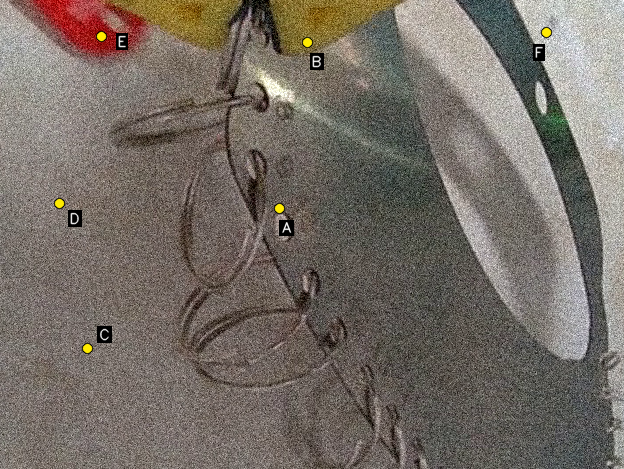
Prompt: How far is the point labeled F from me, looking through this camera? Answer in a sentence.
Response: That's 21.9 centimetres.

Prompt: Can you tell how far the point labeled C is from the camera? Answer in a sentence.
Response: That's 13.6 centimetres.

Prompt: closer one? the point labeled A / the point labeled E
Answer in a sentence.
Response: The point labeled A is nearer.

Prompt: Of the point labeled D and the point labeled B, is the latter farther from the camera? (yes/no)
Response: no

